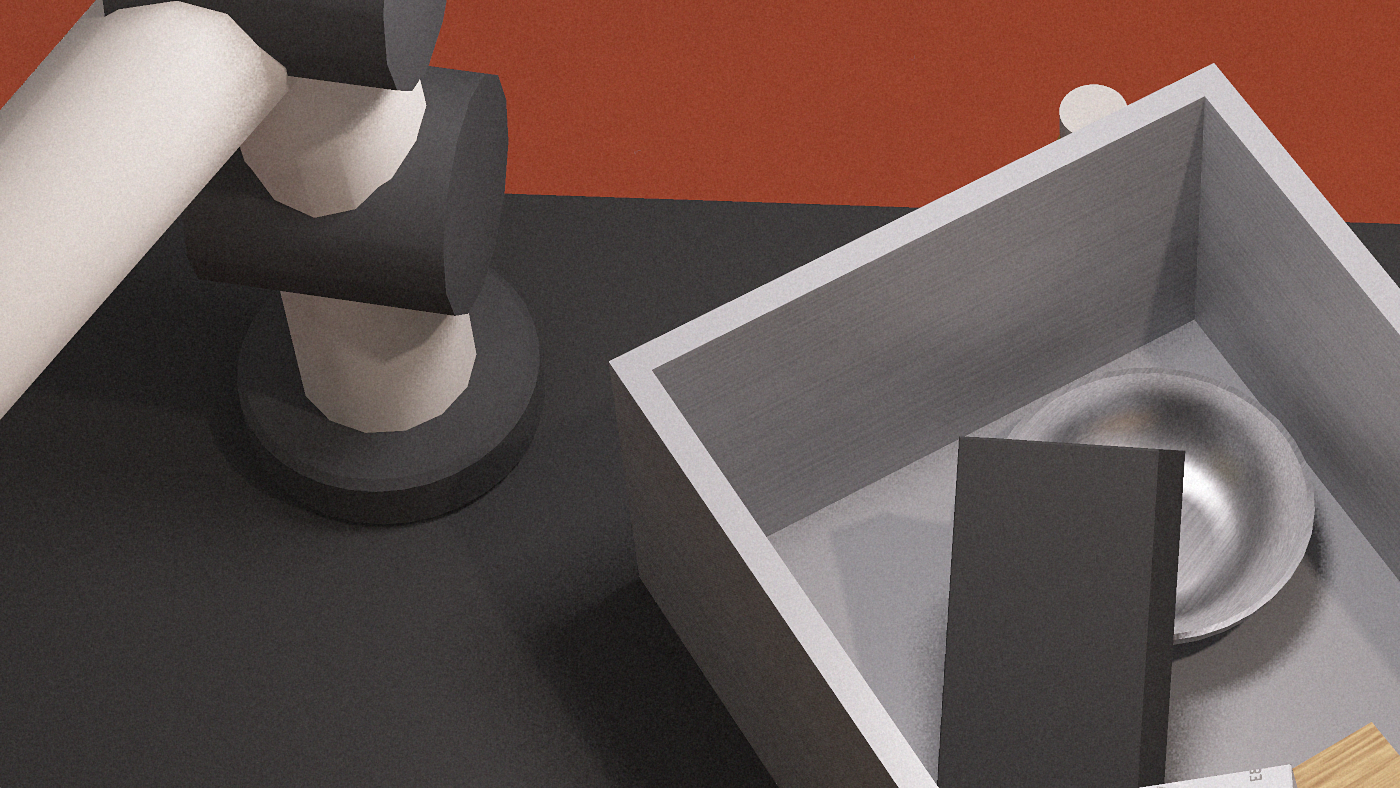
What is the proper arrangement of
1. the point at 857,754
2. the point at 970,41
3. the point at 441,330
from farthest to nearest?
the point at 970,41 > the point at 441,330 > the point at 857,754

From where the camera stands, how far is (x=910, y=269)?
1.904 m

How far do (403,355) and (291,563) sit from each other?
0.119 m

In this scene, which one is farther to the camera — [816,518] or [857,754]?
[816,518]

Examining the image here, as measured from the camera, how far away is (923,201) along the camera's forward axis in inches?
114.68

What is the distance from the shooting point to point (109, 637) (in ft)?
6.571

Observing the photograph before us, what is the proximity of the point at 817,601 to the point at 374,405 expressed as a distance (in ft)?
0.712

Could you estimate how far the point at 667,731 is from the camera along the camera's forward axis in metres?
1.957

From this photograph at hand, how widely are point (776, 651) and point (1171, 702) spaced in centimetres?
21.5

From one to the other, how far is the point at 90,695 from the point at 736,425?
31.8 cm

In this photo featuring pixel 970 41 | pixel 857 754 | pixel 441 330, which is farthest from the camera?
pixel 970 41

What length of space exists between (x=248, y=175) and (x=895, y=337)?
0.290 meters

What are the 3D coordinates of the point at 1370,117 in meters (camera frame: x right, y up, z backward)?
(0.441, 0.182, -2.928)

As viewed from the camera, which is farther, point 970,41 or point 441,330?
point 970,41

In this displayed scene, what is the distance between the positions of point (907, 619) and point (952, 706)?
0.348ft

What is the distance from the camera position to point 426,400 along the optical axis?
78.89 inches

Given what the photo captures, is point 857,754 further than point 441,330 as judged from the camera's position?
No

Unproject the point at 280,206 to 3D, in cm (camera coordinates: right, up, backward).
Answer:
(-17.7, 7.9, -187.8)

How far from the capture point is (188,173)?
1.758 meters

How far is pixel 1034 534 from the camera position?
1.864m

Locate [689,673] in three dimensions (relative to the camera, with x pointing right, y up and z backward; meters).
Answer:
(-0.005, -0.124, -1.973)

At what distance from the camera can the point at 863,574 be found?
1.992 metres

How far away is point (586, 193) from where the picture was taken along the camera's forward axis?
2934mm
